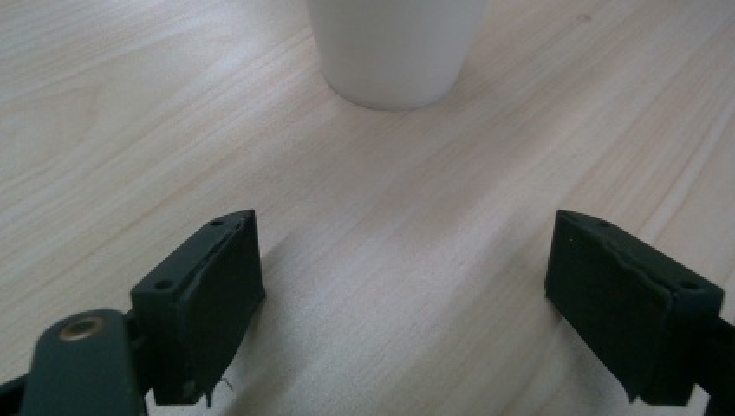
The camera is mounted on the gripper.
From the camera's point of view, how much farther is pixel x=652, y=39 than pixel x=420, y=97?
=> 2.3 cm
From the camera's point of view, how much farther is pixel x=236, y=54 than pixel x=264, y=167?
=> 2.6 cm
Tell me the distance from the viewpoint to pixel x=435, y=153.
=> 12.7 cm
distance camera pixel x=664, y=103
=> 13.8 cm
